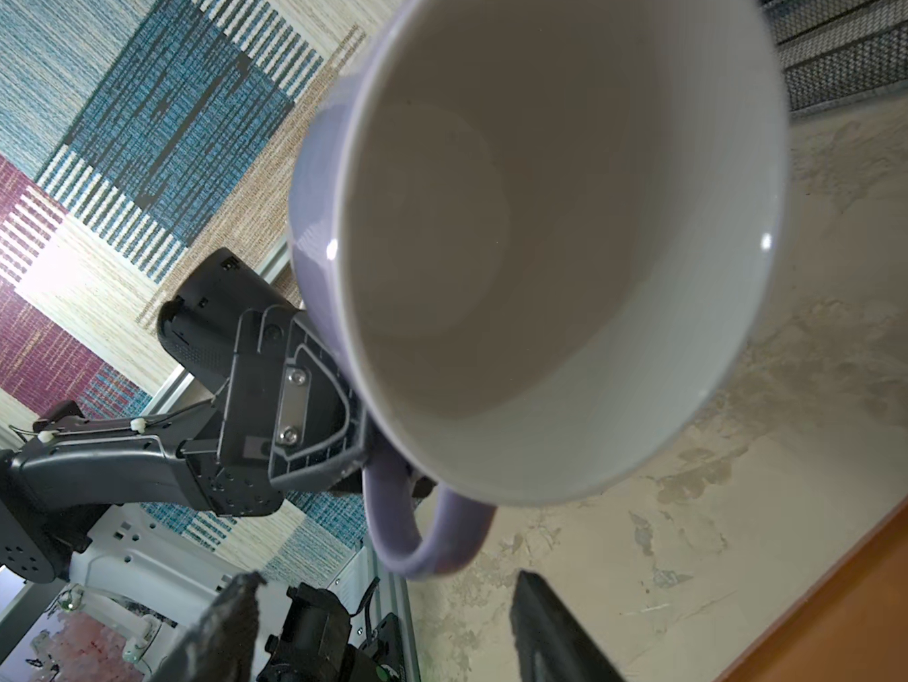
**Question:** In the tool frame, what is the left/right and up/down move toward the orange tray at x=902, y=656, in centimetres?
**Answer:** 24.1 right, 13.1 down

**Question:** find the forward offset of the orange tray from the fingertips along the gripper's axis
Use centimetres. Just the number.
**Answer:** 6.1

